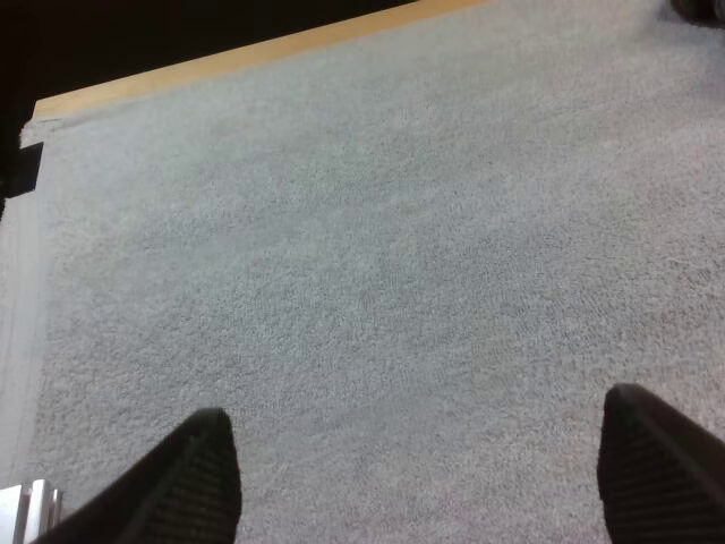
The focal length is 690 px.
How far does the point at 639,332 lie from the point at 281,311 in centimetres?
18.0

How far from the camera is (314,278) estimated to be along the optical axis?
0.383 meters

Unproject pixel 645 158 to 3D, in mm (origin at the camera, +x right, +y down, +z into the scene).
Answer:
(150, -71, 390)

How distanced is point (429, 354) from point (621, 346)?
0.088 meters

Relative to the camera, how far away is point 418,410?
12.36 inches

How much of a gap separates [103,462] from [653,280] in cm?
27.7

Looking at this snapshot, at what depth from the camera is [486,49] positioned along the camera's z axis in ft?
1.589

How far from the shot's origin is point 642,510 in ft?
0.292

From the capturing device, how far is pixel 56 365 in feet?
1.214

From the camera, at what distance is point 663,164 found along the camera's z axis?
0.384 meters

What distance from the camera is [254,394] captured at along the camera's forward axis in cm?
34.0

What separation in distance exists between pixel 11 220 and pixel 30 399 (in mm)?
158

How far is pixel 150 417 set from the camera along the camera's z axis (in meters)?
0.340

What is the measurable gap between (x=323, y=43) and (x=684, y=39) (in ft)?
0.835

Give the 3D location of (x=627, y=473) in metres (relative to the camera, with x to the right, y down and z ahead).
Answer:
(0.033, 0.025, 0.093)

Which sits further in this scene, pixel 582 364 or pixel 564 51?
pixel 564 51

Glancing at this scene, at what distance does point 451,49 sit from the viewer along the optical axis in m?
0.494

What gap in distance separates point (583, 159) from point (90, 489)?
1.021 feet

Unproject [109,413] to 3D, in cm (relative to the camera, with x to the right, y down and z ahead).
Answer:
(-13.4, 6.4, 34.6)

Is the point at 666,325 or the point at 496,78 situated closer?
the point at 666,325

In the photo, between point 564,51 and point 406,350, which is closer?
point 406,350
